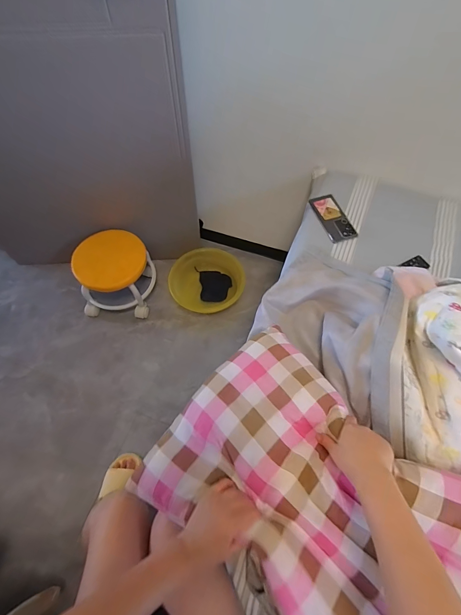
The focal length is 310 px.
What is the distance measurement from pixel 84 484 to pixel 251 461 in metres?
0.75

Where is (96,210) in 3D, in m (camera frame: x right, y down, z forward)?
(-0.560, -0.405, 1.310)

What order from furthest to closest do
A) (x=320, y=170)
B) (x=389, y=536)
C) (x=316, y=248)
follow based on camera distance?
(x=320, y=170) > (x=316, y=248) > (x=389, y=536)

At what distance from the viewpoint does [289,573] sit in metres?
0.41

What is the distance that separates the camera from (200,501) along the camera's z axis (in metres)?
0.48

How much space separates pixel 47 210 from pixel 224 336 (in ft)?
2.91

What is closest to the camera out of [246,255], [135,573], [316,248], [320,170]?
[135,573]

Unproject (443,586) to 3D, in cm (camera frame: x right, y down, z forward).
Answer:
(20.5, 26.8, 30.4)

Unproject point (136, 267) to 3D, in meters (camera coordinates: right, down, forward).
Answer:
(-0.333, -0.142, 1.114)

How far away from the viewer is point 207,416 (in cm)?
52.6

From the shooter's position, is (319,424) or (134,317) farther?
(134,317)

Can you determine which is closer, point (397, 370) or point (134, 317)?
point (397, 370)

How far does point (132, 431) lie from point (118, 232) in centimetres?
68.7

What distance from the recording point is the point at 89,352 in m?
1.14

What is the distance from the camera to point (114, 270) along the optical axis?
3.604 feet

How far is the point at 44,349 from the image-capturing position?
115.3 cm

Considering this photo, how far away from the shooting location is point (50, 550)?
893 mm

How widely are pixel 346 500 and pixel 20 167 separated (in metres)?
1.39

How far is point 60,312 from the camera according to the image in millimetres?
1226

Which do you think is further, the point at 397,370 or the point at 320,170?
the point at 320,170

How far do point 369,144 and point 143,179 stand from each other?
0.89 meters

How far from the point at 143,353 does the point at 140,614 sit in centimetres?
84.7

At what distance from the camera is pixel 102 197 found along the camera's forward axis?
1267mm
